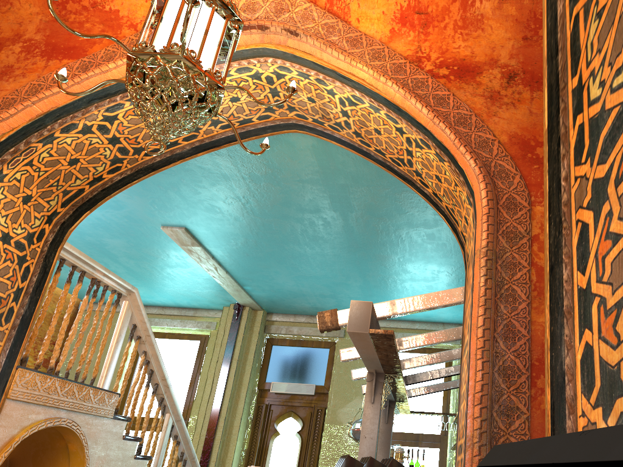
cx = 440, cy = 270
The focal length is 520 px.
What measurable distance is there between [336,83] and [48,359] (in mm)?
9935

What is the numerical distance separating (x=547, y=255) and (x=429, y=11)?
3.48 m

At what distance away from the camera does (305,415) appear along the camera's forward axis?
10732 millimetres

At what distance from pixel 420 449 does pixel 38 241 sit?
7.79 m

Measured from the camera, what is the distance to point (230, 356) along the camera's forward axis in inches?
406

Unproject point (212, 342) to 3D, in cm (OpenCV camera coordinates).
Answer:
(-473, 152, 1102)

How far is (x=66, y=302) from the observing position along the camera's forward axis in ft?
35.5

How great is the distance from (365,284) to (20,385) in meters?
5.44

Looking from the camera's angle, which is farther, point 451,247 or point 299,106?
point 451,247

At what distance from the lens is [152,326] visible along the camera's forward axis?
11072 mm

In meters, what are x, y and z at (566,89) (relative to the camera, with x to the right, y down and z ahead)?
(0.25, -0.36, 1.03)

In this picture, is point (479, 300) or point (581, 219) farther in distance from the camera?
point (479, 300)

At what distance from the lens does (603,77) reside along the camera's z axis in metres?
0.78

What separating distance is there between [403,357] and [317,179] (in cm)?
592

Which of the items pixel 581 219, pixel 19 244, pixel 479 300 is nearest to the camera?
pixel 581 219

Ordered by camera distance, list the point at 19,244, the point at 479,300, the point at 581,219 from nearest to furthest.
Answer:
the point at 581,219
the point at 479,300
the point at 19,244

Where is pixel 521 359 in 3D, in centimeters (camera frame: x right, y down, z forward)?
(52, 53, 310)

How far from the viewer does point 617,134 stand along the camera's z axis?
0.70 metres

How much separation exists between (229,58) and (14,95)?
7.09 feet

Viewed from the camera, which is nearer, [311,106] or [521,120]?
[521,120]

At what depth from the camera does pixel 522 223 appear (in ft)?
11.3

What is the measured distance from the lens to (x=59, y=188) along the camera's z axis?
14.2 feet

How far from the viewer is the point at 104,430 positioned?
5386mm
